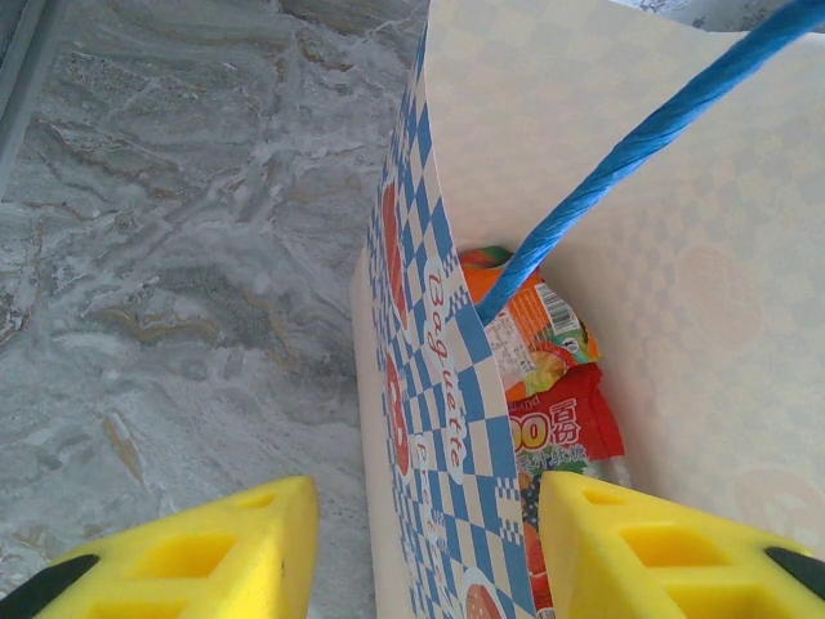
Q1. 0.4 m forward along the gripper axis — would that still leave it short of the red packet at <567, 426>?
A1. No.

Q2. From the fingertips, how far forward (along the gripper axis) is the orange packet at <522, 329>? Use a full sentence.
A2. Only counting the approach direction, the orange packet at <522, 329> is forward of the fingertip plane by 0.228 m.

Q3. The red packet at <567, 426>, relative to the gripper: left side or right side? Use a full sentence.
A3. To grasp the red packet at <567, 426>, the jaws have to slide right.

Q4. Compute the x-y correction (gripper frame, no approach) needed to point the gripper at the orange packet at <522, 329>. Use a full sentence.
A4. The sideways and vertical offset from the gripper's axis to the orange packet at <522, 329> is 0.065 m to the right and 0.084 m down.

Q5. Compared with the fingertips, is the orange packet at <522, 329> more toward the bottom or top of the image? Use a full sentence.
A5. The orange packet at <522, 329> is nearer the top of the image than the fingertips.

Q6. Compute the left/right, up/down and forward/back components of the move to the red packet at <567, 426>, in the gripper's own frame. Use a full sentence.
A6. Measured from the fingertips in the gripper frame, the red packet at <567, 426> lies 0.089 m to the right, 0.129 m down and 0.185 m forward.

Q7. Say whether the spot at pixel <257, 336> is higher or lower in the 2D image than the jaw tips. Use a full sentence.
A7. The spot at pixel <257, 336> is higher in the 2D image.

